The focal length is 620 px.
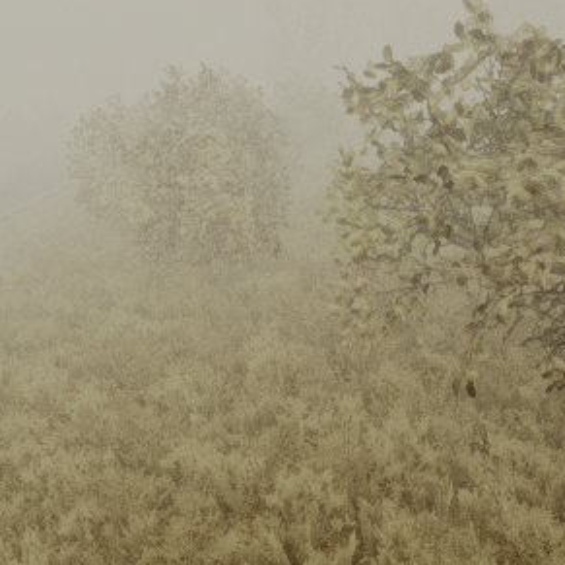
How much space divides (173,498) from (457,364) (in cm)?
337

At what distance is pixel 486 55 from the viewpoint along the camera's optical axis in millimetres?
5787

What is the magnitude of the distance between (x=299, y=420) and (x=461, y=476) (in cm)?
148

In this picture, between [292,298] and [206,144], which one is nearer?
[292,298]

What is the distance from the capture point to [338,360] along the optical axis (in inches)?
304

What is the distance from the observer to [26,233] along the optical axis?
1591 cm

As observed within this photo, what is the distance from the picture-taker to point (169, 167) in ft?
33.5

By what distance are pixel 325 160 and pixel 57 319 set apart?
1204 cm

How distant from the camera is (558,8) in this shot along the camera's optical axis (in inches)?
1237

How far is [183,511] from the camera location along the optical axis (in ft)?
17.2

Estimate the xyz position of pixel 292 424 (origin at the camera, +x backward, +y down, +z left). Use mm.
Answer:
(-6397, 1377, -46)

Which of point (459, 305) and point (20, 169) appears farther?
point (20, 169)

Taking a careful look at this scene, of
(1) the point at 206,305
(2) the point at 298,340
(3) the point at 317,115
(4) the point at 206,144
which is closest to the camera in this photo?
(2) the point at 298,340

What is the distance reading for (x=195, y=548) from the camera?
15.0 feet

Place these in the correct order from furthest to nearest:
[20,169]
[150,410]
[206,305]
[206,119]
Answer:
[20,169] → [206,119] → [206,305] → [150,410]

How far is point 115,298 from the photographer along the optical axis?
975cm

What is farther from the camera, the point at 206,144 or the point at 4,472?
the point at 206,144

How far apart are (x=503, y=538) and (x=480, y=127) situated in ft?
11.5

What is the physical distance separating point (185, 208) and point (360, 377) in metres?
4.80

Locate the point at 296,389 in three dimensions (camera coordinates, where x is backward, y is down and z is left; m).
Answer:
(-7.18, 1.16, -0.10)

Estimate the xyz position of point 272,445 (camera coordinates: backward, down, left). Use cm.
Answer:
(-572, 142, 13)

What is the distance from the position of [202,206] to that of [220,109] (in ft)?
15.1
